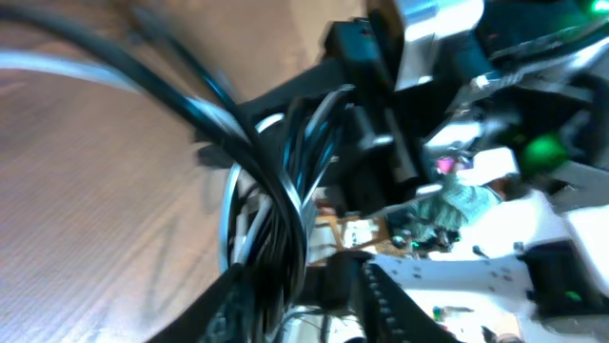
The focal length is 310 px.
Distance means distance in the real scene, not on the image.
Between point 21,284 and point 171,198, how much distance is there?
152 millimetres

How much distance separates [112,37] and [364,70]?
0.30m

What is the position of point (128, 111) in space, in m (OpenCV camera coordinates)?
(-0.186, -0.063, 0.321)

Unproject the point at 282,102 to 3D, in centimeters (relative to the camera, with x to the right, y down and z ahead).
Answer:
(-1.2, -3.3, 14.6)

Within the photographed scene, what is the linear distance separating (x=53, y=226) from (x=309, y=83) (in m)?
0.24

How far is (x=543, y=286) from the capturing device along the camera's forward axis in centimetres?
35.0

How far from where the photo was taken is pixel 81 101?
0.28 metres

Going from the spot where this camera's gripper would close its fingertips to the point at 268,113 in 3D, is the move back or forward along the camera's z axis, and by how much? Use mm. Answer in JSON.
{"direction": "forward", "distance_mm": 51}

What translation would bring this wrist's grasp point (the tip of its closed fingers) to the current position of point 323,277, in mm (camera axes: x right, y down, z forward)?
(25, 123, 364)

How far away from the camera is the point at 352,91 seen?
0.476 feet

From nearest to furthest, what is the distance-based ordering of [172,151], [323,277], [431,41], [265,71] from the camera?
[431,41], [172,151], [323,277], [265,71]

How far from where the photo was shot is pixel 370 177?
6.44 inches

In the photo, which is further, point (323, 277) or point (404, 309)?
point (323, 277)

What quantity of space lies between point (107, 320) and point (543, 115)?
1.226 ft

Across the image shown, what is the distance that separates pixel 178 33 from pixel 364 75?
1.142ft

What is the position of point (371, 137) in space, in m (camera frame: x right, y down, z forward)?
(0.029, -0.015, 0.138)

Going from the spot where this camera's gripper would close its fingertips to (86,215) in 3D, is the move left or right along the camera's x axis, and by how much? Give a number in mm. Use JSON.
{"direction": "left", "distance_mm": 193}

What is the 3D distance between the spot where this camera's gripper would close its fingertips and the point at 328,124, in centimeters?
6.9

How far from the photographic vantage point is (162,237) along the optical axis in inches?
13.27

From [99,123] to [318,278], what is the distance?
345mm

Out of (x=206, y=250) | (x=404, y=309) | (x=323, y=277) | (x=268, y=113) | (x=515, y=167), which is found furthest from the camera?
(x=323, y=277)

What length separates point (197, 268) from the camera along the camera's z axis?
0.38 metres

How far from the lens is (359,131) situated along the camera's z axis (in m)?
0.14

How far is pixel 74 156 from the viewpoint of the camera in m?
0.27

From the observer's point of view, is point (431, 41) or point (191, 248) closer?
point (431, 41)

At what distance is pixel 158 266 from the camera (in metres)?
0.33

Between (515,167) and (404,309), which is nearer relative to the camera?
(404,309)
